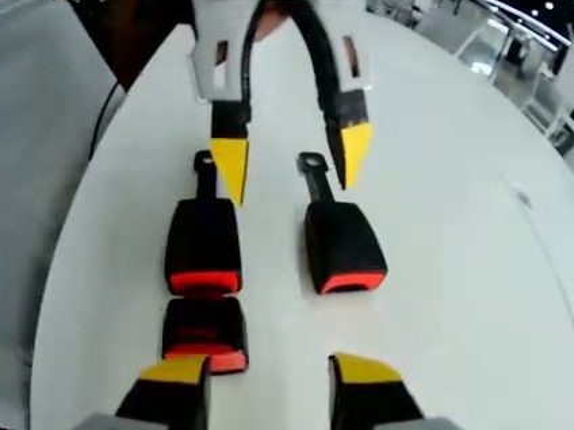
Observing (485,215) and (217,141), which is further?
(485,215)

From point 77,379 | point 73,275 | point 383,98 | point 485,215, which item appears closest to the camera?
point 77,379

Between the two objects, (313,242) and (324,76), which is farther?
(313,242)

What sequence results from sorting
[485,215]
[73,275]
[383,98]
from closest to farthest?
1. [73,275]
2. [485,215]
3. [383,98]

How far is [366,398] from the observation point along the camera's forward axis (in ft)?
0.24

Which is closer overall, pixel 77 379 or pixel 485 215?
pixel 77 379

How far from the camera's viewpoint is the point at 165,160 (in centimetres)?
26.1

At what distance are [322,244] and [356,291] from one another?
0.05m

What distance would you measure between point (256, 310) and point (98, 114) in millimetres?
324

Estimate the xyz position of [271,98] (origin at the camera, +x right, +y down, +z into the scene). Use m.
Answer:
(-0.019, -0.161, 0.371)

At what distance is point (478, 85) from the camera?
2.464 feet

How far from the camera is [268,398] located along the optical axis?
0.15 metres

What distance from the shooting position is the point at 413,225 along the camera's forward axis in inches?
10.16

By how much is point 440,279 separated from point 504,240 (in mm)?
141

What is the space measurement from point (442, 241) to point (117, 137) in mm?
365

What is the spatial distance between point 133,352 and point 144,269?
0.203 ft

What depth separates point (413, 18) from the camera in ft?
12.56

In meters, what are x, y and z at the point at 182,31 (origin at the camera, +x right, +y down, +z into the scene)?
(-0.250, -0.470, 0.580)

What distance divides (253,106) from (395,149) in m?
0.19

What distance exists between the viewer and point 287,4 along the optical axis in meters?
0.13

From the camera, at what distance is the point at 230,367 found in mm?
137

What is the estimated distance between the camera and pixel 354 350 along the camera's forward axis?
0.572 feet

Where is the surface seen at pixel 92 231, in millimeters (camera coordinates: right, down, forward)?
(-159, 12, 197)
